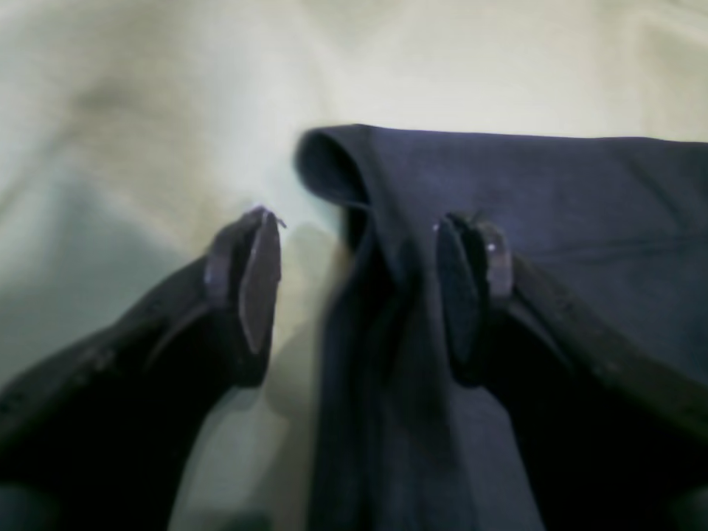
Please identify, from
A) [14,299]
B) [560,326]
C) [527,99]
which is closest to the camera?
[560,326]

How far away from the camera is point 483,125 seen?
16.2cm

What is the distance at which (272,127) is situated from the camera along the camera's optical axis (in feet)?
0.467

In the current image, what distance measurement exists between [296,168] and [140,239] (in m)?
0.055

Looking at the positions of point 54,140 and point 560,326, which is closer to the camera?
point 560,326

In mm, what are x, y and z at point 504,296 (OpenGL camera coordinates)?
(28, -6, -75)

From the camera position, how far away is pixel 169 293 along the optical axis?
0.081 metres

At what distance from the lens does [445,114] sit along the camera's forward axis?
0.159m

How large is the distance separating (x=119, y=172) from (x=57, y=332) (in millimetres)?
52

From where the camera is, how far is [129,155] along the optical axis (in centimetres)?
13.0

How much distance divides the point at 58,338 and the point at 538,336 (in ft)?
0.425

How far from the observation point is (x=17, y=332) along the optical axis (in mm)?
118

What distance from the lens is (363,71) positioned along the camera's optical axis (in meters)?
0.154

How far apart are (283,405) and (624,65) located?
21.9cm

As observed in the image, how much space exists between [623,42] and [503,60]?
75 millimetres

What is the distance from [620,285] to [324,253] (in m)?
0.123

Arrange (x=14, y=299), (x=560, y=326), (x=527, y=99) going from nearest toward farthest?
(x=560, y=326)
(x=14, y=299)
(x=527, y=99)

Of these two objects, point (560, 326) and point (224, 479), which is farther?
point (224, 479)

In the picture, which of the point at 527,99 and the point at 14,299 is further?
the point at 527,99

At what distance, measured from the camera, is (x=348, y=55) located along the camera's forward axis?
154 millimetres

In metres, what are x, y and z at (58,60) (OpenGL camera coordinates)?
(-0.094, 0.065, -0.129)

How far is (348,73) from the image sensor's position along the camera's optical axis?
0.502ft

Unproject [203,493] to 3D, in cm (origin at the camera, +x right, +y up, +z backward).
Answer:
(-4.6, -7.1, -12.4)
